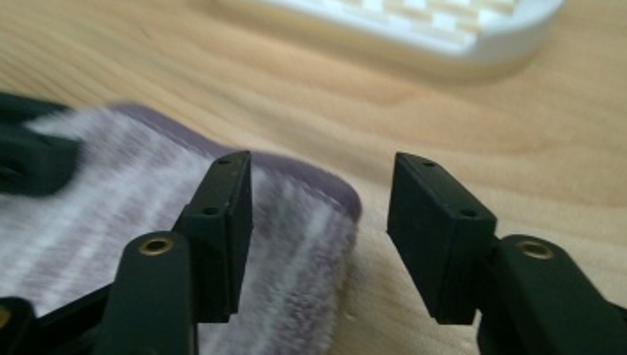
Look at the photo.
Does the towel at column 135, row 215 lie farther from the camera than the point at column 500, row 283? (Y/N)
Y.

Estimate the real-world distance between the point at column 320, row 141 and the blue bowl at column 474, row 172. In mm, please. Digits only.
Not in view.

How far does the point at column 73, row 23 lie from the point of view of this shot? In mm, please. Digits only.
200

